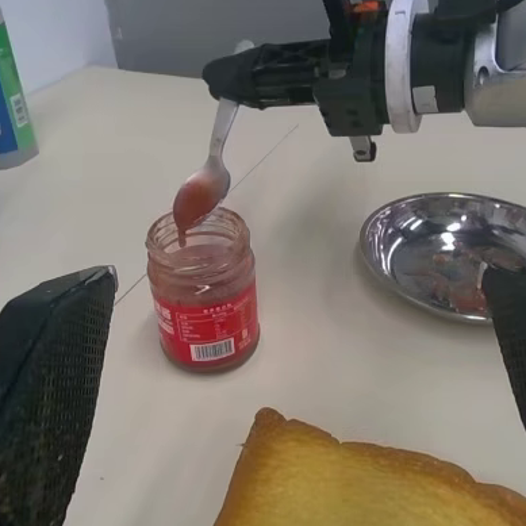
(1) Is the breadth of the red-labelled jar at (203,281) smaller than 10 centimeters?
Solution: yes
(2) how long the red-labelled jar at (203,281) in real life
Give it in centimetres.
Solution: ~7.8 centimeters
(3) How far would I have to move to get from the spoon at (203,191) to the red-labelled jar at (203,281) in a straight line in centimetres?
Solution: ~5.1 centimeters
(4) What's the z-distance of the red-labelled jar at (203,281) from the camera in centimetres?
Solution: ~27.0 centimeters
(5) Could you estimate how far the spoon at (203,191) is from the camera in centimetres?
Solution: ~28.8 centimeters
